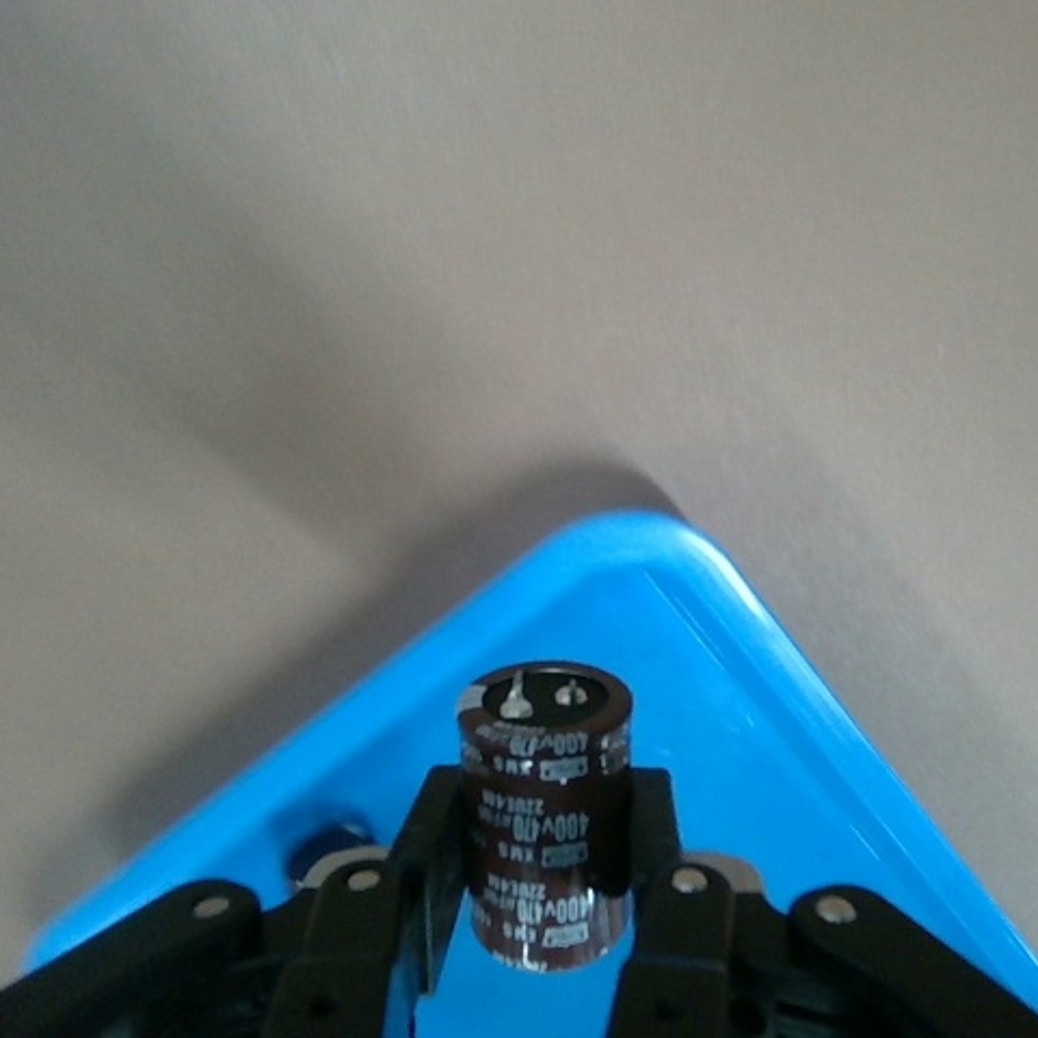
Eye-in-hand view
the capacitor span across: 27mm
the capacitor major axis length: 53mm
